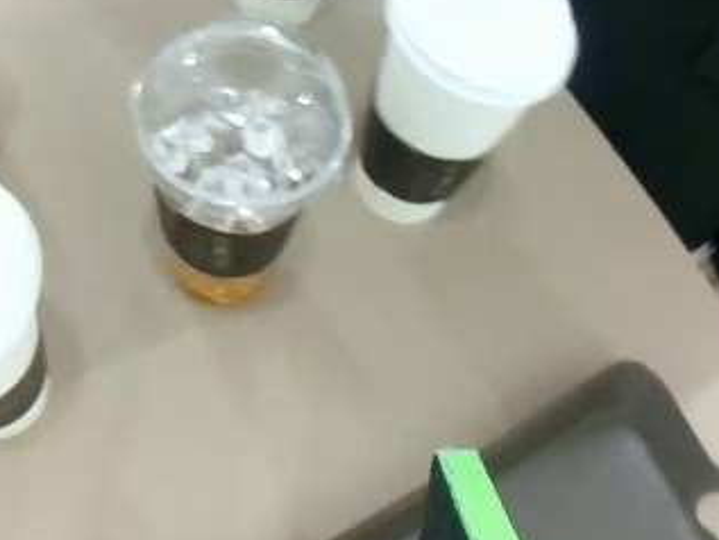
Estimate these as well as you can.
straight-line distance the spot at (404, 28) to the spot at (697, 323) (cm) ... 30.1
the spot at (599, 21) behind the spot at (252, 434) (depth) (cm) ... 14.0
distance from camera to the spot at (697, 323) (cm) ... 52.0
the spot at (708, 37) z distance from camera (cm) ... 50.6
